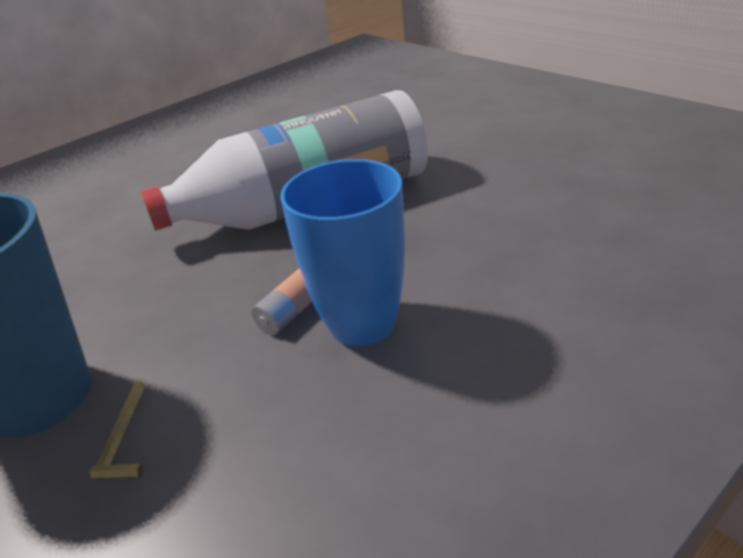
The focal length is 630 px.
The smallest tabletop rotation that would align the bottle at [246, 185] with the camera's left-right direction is 25 deg.
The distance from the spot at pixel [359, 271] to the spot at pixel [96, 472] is 0.161 meters.
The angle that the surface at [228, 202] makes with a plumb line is 4 deg.
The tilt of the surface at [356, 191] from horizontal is 89 deg.
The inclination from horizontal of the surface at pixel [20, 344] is 83 deg.
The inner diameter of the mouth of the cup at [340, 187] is 0.060 meters.
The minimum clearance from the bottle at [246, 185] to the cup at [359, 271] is 0.094 meters.
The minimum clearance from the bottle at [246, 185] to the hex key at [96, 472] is 0.133 meters.
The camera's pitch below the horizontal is 36 deg.
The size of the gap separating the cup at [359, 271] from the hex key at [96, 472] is 0.104 meters.
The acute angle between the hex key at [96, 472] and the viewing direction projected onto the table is 7 deg.
